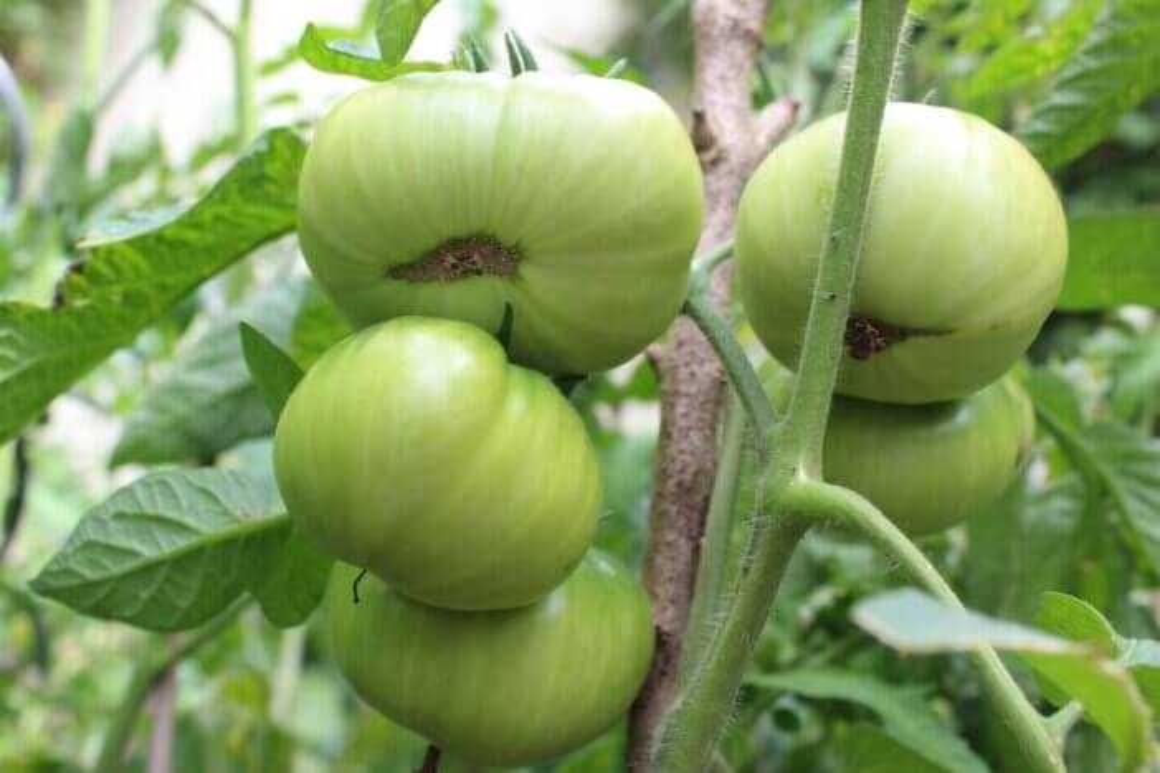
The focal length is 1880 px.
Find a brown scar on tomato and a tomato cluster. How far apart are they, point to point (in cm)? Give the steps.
Brown scar on tomato: pixel (460, 261), depth: about 41.2 cm
Tomato cluster: pixel (478, 415), depth: about 38.8 cm
Offset in the image plane: about 3.4 cm
Depth offset = 41.2 - 38.8 = 2.4 cm
Total distance = sqrt(offset in the image plane^2 + depth offset^2) = sqrt(3.4^2 + 2.4^2) = 4.2 cm
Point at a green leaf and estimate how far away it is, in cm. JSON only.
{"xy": [166, 549], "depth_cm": 48.4}
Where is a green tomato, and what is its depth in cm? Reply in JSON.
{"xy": [508, 208], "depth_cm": 40.0}
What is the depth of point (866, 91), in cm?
37.8
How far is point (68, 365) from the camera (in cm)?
50.9
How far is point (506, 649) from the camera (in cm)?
42.7
